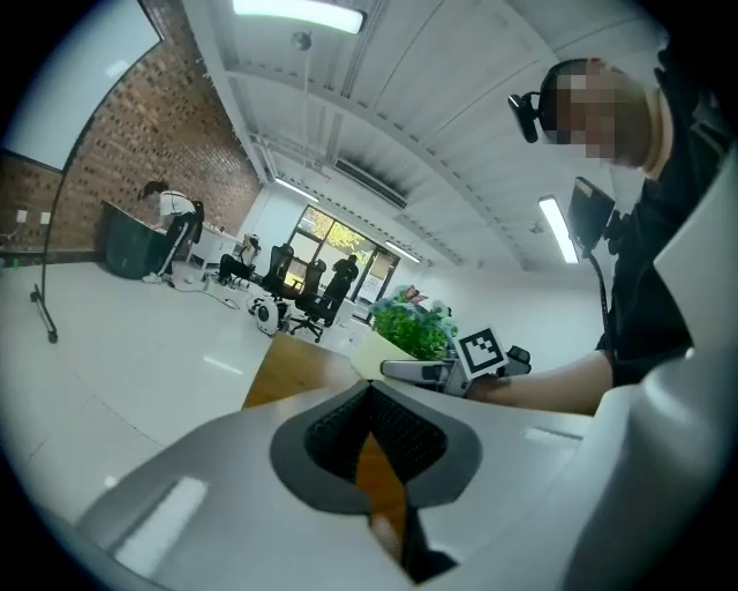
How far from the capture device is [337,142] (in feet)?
7.474

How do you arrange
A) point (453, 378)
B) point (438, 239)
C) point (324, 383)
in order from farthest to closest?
point (438, 239), point (324, 383), point (453, 378)

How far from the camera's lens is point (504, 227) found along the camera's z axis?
2360 mm

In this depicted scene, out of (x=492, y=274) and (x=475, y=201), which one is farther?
(x=492, y=274)

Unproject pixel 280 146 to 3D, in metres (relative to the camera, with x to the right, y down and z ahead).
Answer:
(-1.646, -2.789, 2.451)

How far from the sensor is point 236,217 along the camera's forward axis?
3.606 meters

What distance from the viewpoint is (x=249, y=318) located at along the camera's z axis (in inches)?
80.51

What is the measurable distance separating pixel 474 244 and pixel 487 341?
3972 mm

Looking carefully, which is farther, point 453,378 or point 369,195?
point 369,195

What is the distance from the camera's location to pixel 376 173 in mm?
2734

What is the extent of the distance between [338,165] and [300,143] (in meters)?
1.068

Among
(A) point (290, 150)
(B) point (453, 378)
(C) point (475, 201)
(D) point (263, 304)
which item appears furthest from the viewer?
(A) point (290, 150)

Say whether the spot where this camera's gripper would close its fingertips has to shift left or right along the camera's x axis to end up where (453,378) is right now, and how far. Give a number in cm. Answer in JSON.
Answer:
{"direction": "right", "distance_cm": 11.1}

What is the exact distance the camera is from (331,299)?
10.629ft

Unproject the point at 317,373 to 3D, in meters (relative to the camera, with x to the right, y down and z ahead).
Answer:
(-0.117, 0.179, 0.369)

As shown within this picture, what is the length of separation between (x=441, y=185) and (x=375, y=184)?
3.495ft

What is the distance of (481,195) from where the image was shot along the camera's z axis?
205.1cm

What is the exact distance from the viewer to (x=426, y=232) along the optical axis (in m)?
4.016

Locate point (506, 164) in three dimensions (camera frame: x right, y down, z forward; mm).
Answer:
(1544, -1467, 1367)

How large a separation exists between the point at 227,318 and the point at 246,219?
382.7 centimetres

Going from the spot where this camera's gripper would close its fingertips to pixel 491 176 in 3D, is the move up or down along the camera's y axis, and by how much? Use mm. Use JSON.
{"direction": "up", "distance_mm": 1536}

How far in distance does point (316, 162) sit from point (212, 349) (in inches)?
124.90

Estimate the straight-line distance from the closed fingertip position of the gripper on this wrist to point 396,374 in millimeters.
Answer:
133

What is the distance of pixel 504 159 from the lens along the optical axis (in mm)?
1334

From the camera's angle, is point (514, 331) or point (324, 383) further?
point (514, 331)

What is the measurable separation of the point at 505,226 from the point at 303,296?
336.6 centimetres

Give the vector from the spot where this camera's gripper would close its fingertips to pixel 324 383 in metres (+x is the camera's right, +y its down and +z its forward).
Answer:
(-0.102, 0.135, 0.231)
